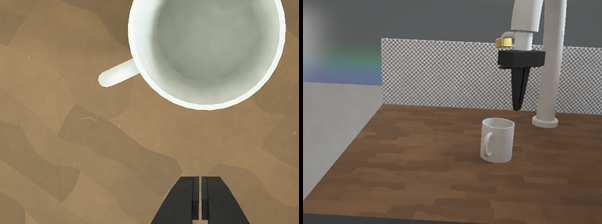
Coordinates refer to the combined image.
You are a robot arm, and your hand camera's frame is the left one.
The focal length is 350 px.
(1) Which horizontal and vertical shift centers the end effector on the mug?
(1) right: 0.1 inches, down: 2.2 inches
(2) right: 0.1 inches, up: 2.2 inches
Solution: (2) right: 0.1 inches, up: 2.2 inches
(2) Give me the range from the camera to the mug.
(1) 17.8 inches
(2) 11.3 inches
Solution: (2) 11.3 inches
